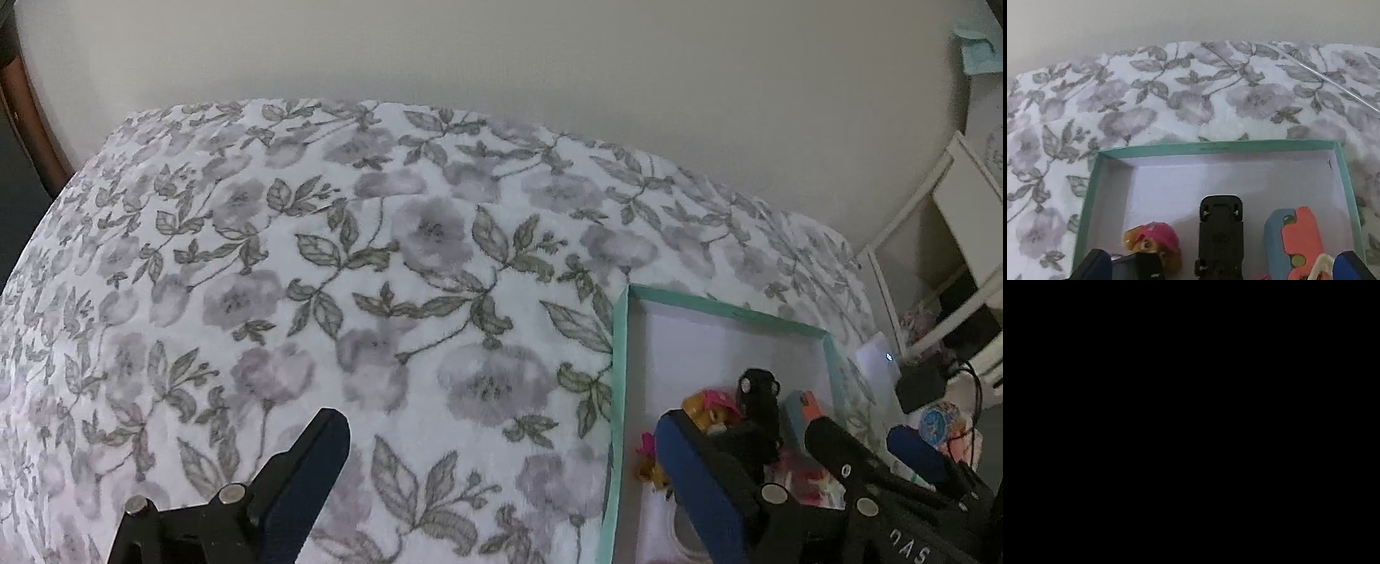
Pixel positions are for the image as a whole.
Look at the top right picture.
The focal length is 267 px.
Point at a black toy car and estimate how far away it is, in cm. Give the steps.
Location: (1220, 243)
Opposite edges: (1199, 242), (1243, 243)
Apparent size = √((1243 - 1199)² + (243 - 242)²) = 44 px
True size ≈ 3.3 cm
Depth = focal length · true size / apparent size = 267 · 3.3 / 44 = 20.0 cm
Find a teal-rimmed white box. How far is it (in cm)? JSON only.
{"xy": [1216, 147], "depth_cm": 23.9}
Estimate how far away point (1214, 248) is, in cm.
19.0
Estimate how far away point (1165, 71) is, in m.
0.34
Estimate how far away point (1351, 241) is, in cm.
19.3
